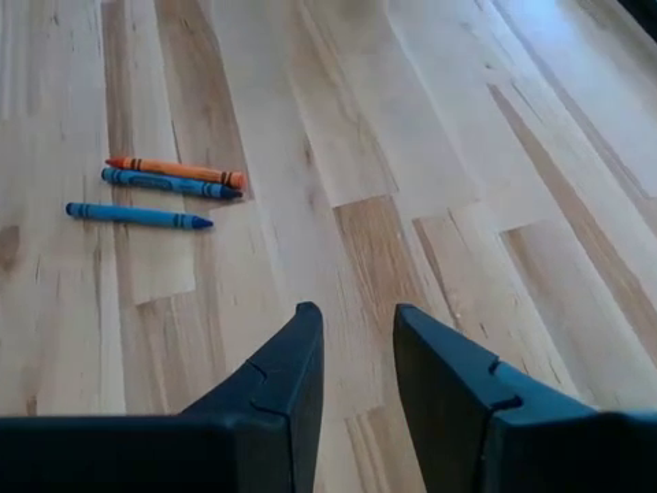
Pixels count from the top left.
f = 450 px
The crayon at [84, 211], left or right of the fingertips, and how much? 15.7 centimetres to the left.
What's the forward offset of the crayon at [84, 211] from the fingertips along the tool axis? Approx. 16.6 centimetres.
